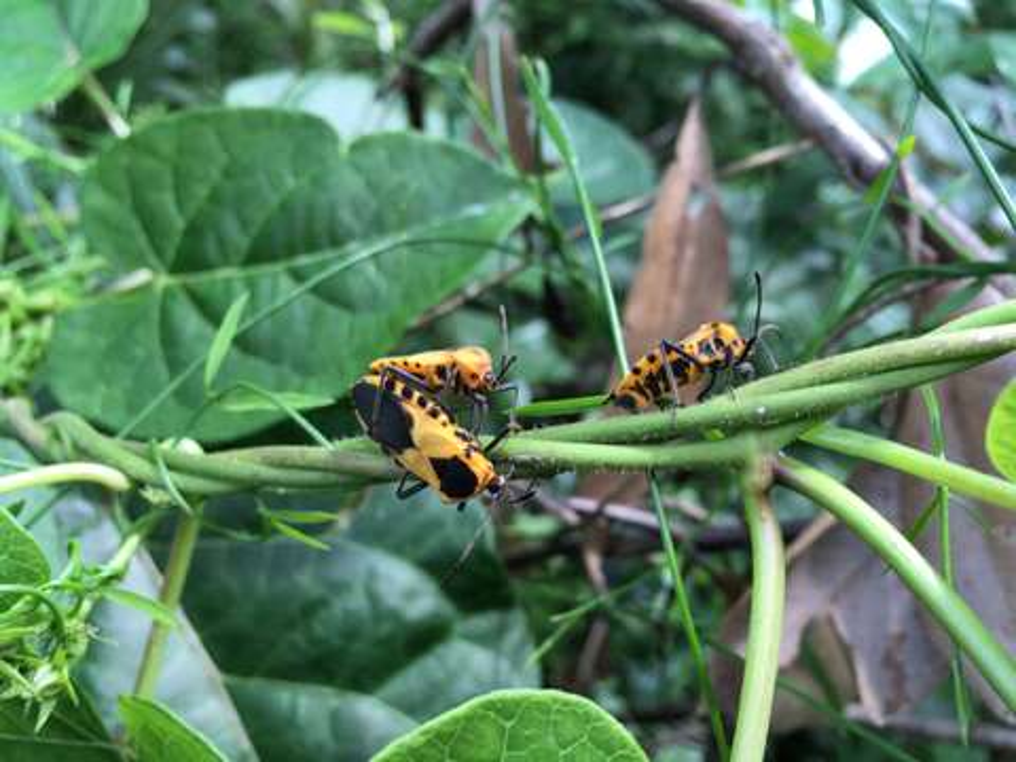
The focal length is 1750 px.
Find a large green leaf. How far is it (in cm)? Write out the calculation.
Position in the image: (271, 250)
Edges: (56, 331), (513, 178)
Apparent size = √((513 − 56)² + (331 − 178)²) = 482 px
Actual size ≈ 5.6 cm
Distance = focal length × actual size ÷ apparent size = 1750 × 5.6 ÷ 482 = 20.3 cm
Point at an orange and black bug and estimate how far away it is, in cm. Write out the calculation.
Position in the image: (424, 441)
Edges: (356, 384), (528, 496)
Apparent size = √((528 − 356)² + (496 − 384)²) = 205 px
Actual size ≈ 1.7 cm
Distance = focal length × actual size ÷ apparent size = 1750 × 1.7 ÷ 205 = 14.5 cm
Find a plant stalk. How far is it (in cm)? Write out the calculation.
Position in the image: (168, 600)
Edges: (142, 695), (195, 513)
Apparent size = √((195 − 142)² + (695 − 513)²) = 190 px
Actual size ≈ 1.8 cm
Distance = focal length × actual size ÷ apparent size = 1750 × 1.8 ÷ 190 = 16.6 cm
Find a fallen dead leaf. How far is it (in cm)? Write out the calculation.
Position in the image: (676, 269)
Edges: (617, 498), (697, 100)
Apparent size = √((697 − 617)² + (498 − 100)²) = 406 px
Actual size ≈ 5.2 cm
Distance = focal length × actual size ÷ apparent size = 1750 × 5.2 ÷ 406 = 22.4 cm
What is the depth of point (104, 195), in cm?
20.6
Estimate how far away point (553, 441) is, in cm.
13.9
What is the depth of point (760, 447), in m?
0.14
